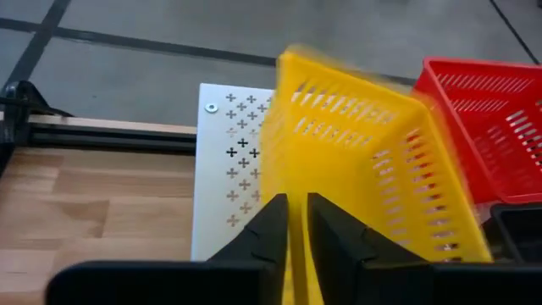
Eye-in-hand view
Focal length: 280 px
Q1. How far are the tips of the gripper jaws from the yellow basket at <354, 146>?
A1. Approximately 9.6cm

